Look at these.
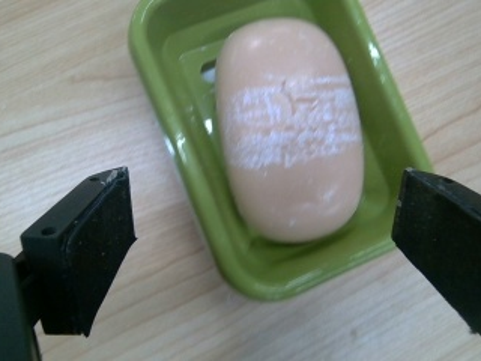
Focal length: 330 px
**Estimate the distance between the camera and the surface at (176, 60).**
14cm

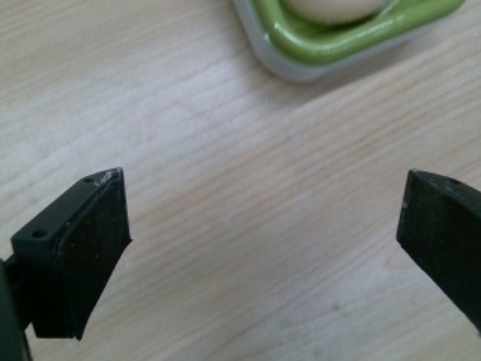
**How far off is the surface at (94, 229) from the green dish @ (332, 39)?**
11cm

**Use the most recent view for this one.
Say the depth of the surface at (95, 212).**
8cm

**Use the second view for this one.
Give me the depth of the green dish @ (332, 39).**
12cm

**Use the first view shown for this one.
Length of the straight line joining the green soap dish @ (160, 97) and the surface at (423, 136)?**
13cm

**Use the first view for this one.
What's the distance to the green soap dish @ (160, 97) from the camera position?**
12cm

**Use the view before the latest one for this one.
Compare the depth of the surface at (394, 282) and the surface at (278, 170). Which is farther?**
the surface at (394, 282)

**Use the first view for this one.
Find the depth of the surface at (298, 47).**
13cm

